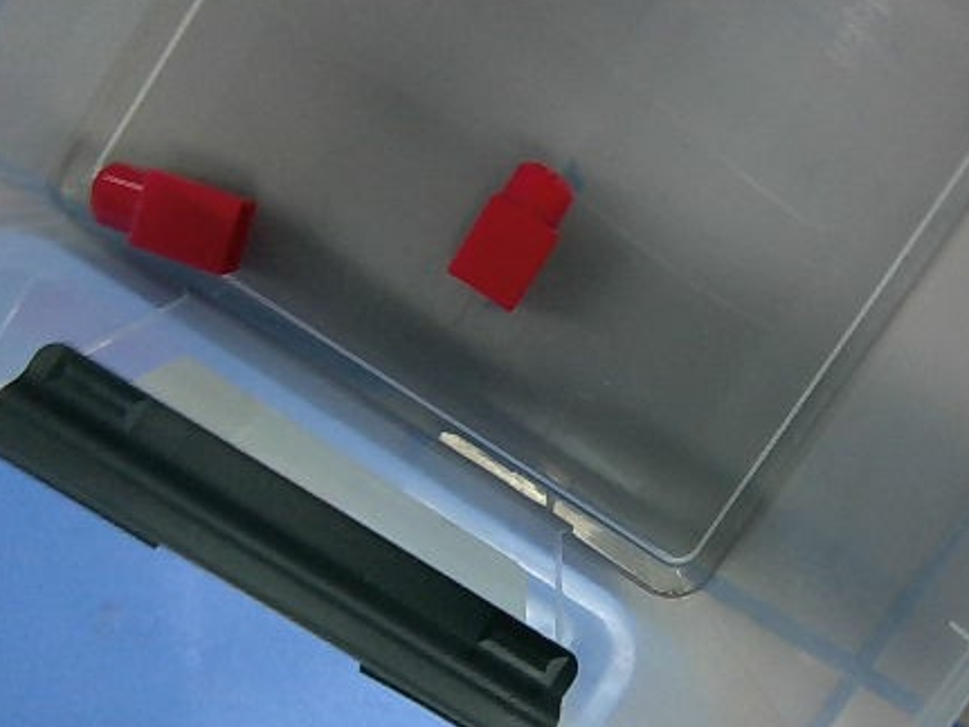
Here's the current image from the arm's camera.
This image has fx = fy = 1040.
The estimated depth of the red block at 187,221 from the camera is 16 inches.
